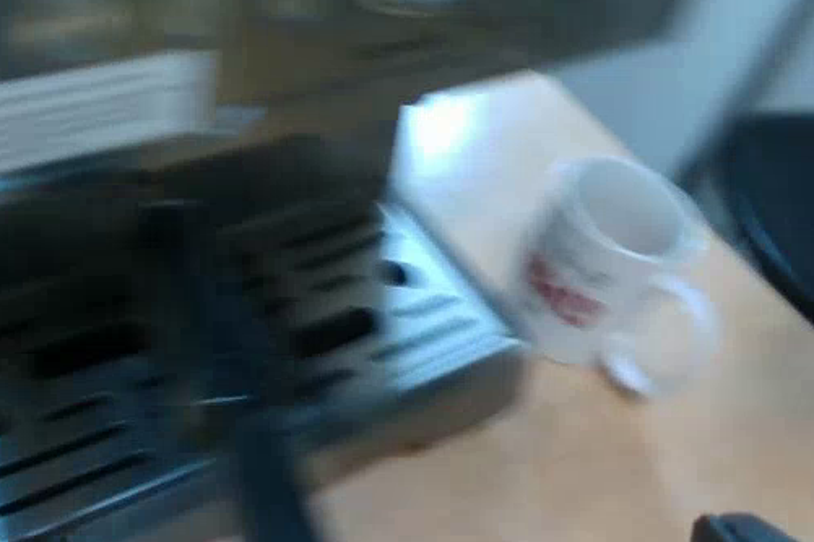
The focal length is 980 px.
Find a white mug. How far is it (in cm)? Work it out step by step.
Position in the image: (623, 231)
Edge pixels: (598, 363), (665, 178)
Size in the image = sqrt((665 - 598)^2 + (363 - 178)^2) = 197 px
Physical size: about 11.3 cm
Distance = focal length * physical size / size in the image = 980 * 11.3 / 197 = 56.2 cm
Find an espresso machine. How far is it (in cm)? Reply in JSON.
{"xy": [80, 390], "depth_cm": 40.5}
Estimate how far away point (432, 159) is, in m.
0.67
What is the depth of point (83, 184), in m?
0.24
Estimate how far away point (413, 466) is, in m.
0.50
